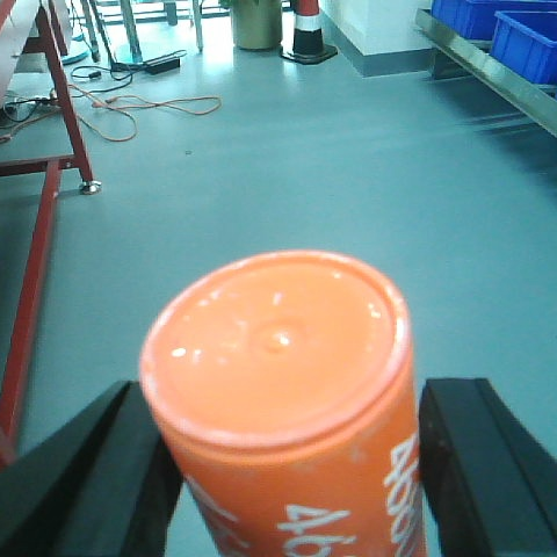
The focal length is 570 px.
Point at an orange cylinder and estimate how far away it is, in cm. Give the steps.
Location: (277, 347)
Edges: (152, 415), (416, 400)
Size in pixels = √((416 − 152)² + (415 − 400)²) = 264 px
True size ≈ 4.6 cm
Depth = focal length × true size ÷ size in pixels = 570 × 4.6 ÷ 264 = 9.9 cm
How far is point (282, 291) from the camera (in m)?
0.11
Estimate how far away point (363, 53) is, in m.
2.71
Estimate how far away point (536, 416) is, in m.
1.38
